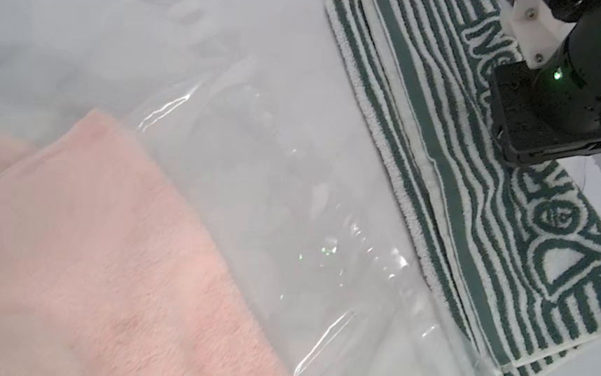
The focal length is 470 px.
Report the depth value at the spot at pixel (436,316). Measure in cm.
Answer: Approx. 38cm
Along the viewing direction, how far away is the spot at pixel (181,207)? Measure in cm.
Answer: Approx. 30cm
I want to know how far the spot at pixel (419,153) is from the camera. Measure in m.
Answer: Approx. 0.43m
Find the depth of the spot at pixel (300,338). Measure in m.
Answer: Approx. 0.32m
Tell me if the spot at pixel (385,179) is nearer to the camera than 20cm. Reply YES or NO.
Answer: NO
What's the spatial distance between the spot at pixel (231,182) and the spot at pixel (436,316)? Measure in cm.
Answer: Approx. 19cm
